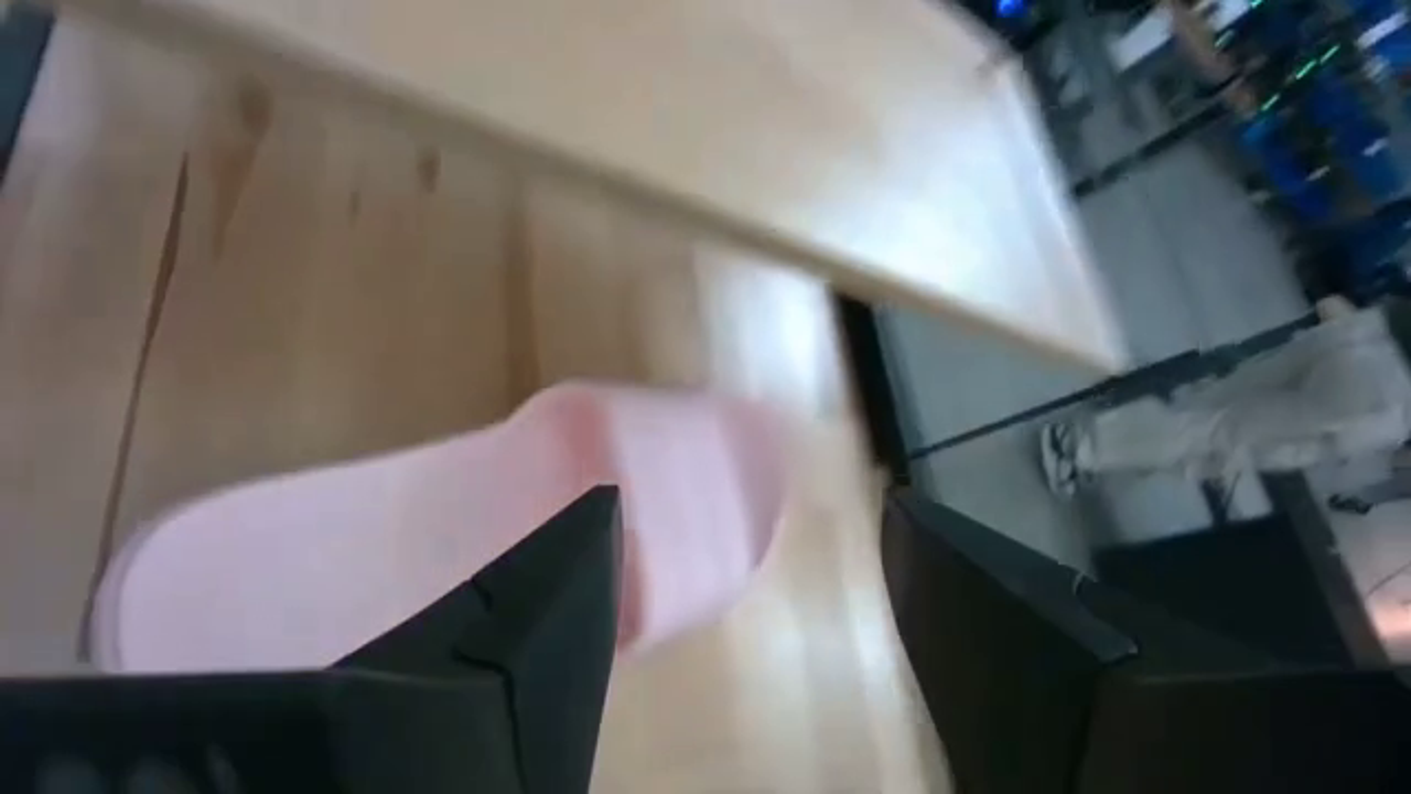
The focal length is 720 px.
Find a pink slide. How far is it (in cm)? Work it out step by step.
Position in the image: (419, 550)
Endpoints: (128, 541), (782, 507)
Span in the image = √((782 − 128)² + (541 − 507)²) = 655 px
Physical span ≈ 21.7 cm
Depth = focal length × physical span / span in the image = 720 × 21.7 / 655 = 23.9 cm
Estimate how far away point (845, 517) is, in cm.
38.7
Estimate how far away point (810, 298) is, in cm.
44.3
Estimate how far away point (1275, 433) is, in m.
2.103
